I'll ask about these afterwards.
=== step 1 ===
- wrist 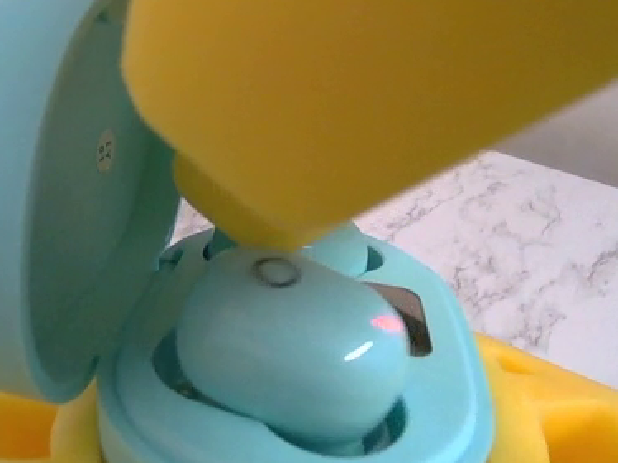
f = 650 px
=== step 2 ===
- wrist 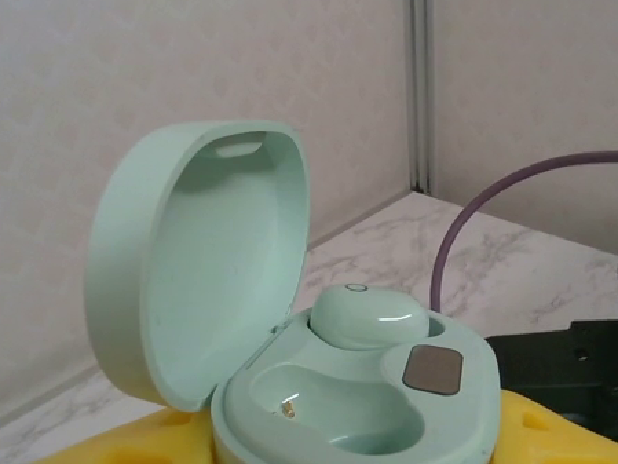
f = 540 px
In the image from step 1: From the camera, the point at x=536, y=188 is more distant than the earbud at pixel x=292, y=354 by 60.3 cm.
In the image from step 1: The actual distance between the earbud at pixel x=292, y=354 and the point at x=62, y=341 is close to 2.4 cm.
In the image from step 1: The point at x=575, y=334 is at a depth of 50.6 cm.
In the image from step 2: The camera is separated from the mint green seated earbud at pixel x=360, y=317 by 9.0 cm.
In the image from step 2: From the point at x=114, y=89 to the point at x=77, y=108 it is 4.4 cm.
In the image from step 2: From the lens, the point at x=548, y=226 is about 85.4 cm away.
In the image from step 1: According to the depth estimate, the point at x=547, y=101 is 3.1 cm from the camera.
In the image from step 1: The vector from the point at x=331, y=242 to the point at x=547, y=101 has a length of 5.4 cm.
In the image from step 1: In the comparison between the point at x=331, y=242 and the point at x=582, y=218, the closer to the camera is the point at x=331, y=242.
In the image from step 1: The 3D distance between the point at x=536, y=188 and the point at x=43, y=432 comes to 64.7 cm.
